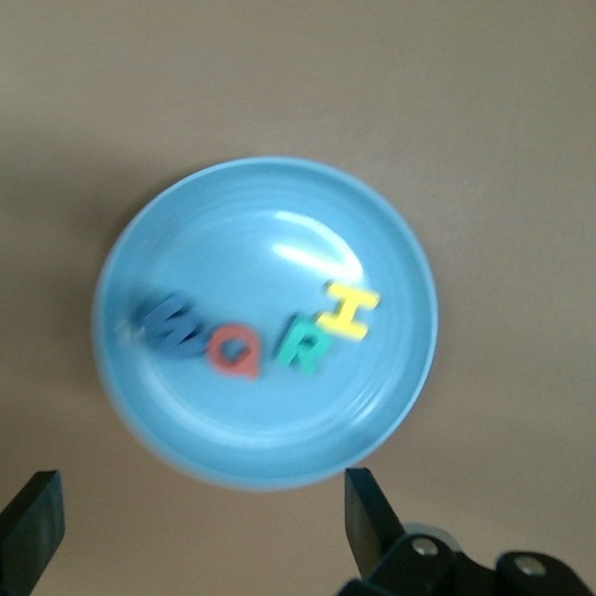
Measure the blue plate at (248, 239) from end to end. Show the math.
Physical size ~ 19.9 cm
Endpoints: (145, 443), (386, 203)
Apparent size = sqrt((386 - 145)**2 + (443 - 203)**2) = 340 px
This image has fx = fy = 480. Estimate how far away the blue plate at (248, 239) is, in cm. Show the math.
Distance = focal length * physical size / apparent size = 480 * 19.9 / 340 = 28.1 cm
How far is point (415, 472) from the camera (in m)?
0.323
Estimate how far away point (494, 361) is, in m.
0.309
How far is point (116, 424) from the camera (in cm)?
31.6
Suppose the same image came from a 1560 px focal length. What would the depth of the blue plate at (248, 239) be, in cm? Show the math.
Distance = focal length * physical size / apparent size = 1560 * 19.9 / 340 = 91.3 cm
